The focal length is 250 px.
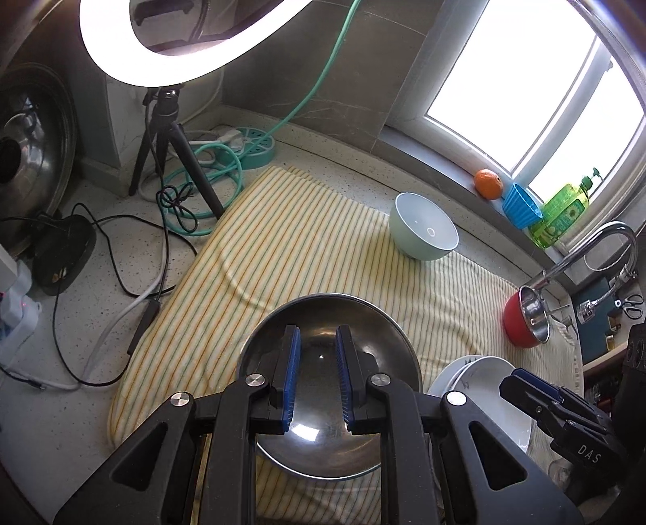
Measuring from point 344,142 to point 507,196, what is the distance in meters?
0.416

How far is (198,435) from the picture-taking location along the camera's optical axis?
61 millimetres

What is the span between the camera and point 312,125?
449 millimetres

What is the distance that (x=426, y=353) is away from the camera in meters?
0.270

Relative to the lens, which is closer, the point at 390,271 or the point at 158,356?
the point at 158,356

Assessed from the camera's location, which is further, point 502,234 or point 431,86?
point 502,234

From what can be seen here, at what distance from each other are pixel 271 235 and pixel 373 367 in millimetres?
235

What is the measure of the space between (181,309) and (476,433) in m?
0.250

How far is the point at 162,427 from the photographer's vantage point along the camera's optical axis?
52 mm

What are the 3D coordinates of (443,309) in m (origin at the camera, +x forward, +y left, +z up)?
(0.309, -0.172, -0.058)

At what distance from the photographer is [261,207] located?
1.036ft

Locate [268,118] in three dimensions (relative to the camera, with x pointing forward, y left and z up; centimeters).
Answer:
(44.6, 10.6, 31.4)

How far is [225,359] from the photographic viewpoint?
21.1 cm

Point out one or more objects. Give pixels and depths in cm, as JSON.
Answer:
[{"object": "tripod", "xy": [161, 133], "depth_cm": 21.1}]

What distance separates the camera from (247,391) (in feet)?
0.234

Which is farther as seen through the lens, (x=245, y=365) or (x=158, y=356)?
(x=158, y=356)

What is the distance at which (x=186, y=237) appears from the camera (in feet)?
0.979

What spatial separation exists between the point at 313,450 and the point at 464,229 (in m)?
0.545
